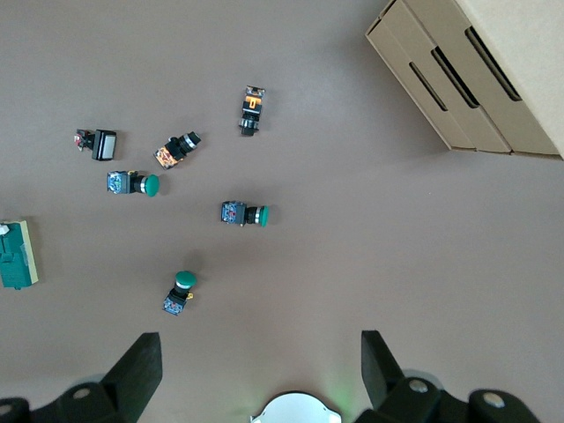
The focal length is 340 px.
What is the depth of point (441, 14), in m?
0.343
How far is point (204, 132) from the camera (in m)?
0.581
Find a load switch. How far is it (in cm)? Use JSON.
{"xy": [18, 256], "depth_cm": 60.1}
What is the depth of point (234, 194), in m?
0.605
